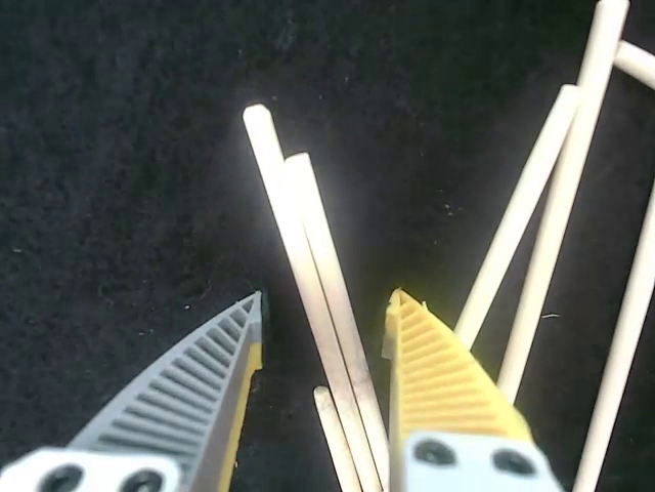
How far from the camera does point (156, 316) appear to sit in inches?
4.67

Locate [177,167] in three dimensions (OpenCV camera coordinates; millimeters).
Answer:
(-32, -17, 107)

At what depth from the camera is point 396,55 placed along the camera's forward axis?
103mm

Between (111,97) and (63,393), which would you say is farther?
(63,393)

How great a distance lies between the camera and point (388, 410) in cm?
13.5

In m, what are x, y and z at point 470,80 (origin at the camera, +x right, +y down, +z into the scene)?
(0.035, -0.036, 0.106)

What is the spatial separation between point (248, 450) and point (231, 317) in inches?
1.95

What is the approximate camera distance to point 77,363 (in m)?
0.12

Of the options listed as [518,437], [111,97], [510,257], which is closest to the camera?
[518,437]

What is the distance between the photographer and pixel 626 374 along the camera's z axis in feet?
0.45

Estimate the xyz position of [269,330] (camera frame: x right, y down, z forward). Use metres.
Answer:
(-0.012, 0.024, 0.122)

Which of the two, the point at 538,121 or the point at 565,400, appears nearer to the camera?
the point at 538,121

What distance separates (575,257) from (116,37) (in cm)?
12.2

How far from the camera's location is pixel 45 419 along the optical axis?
12.6cm

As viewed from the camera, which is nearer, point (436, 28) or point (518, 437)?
point (518, 437)

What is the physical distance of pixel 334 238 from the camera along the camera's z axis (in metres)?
0.12

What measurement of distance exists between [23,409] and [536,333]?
5.56 inches

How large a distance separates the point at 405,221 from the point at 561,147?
41mm

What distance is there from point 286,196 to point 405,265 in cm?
3.6

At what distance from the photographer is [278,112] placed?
10.5cm

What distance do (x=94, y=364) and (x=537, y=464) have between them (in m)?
0.10

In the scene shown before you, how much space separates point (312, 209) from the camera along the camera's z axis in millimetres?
112

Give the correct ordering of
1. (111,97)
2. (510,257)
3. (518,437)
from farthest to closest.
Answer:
(510,257)
(111,97)
(518,437)
